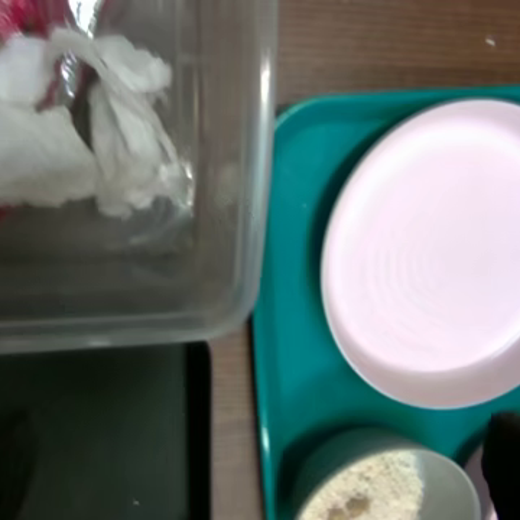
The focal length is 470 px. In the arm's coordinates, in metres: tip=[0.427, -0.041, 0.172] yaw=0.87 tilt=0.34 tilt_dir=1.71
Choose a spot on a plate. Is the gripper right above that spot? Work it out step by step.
Plate: pixel (460, 257)
Going straight down, the gripper lands at: (210, 312)
Gap right in the image ≈ 0.168 m
Gap up in the image ≈ -0.005 m, ignoring height (the point only appears above the landing spot because of the viewpoint)
Image right, in the arm's axes = (cos(yaw), sin(yaw)) = (cos(0.87), sin(0.87)) = (0.645, 0.764)
Image up, in the arm's axes = (-sin(yaw), cos(yaw)) = (-0.764, 0.645)
Move = gap right × image right + gap up × image up = 0.168 × (0.645, 0.764) + (-0.005) × (-0.764, 0.645) = (0.112, 0.125) m
New position = tip + move = (0.427, -0.041) + (0.112, 0.125) = (0.539, 0.084) m
Distance to move = √(0.112² + 0.125²) = 0.168 m
Lined up (within 0.02 m)? 0.168 ≥ 0.02, so no
